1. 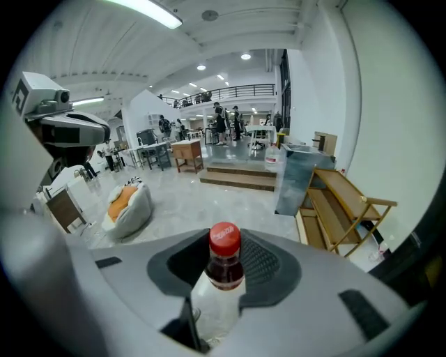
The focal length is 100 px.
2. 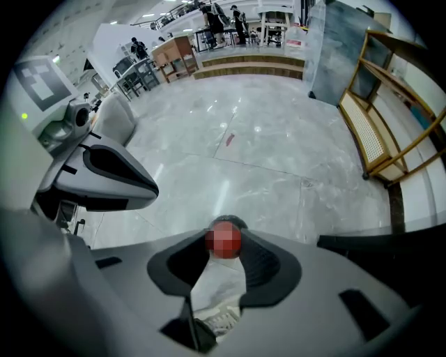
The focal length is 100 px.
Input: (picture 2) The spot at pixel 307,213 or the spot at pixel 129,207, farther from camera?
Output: the spot at pixel 307,213
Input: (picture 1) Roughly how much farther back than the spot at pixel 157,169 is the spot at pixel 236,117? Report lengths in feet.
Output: 5.9 ft
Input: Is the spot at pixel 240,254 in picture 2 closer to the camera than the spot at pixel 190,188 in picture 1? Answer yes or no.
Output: yes
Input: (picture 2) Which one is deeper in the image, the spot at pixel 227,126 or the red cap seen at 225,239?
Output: the spot at pixel 227,126
